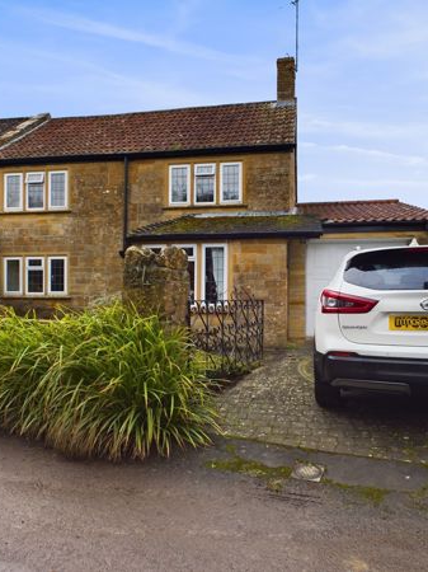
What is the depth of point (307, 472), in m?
3.285
